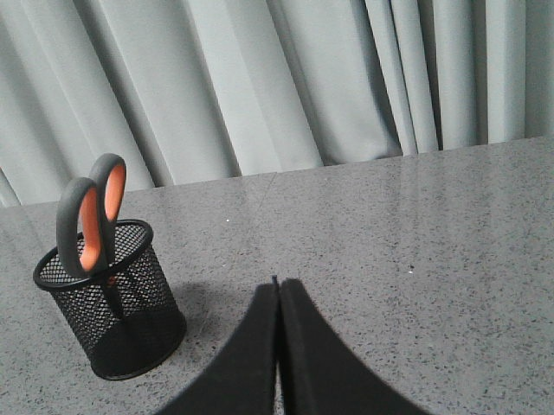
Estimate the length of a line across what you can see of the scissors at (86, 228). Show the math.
True size ≈ 7.8 cm
Edges: (80, 278), (96, 161)
Size in the image = sqrt((96 - 80)^2 + (278 - 161)^2) = 118 px
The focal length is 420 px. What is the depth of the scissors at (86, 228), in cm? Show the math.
Distance from the camera = focal length * true size / size in the image = 420 * 7.8 / 118 = 27.8 cm
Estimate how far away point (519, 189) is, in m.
0.45
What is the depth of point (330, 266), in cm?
40.3
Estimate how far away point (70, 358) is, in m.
0.37
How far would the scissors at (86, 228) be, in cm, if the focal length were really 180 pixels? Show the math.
Distance from the camera = focal length * true size / size in the image = 180 * 7.8 / 118 = 11.9 cm
